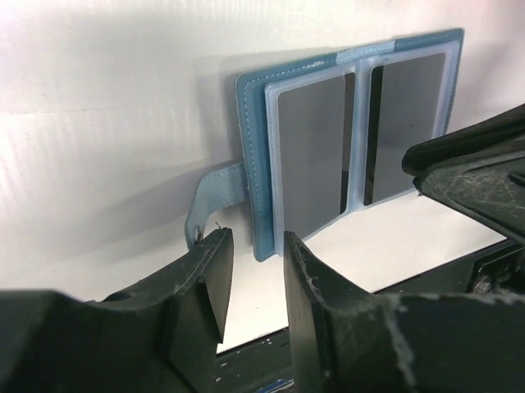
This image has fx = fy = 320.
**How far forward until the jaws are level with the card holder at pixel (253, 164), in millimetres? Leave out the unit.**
21

